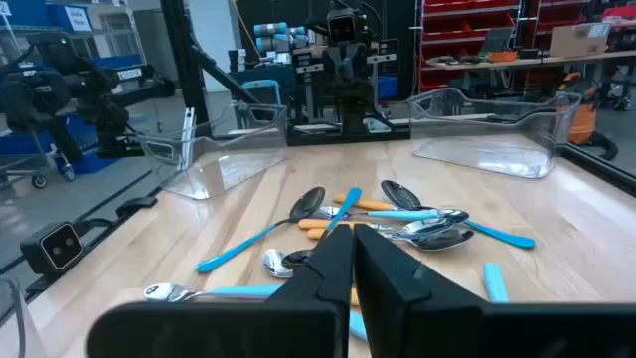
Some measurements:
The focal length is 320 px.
Q: If you trim the photo inward from its left edge, which gets cut off first, the orange handle at pixel (370,204) or the blue handle at pixel (522,242)?
A: The orange handle
Q: In a selfie-style mirrored version of this photo, is the blue handle at pixel (522,242) on the right side?
A: No
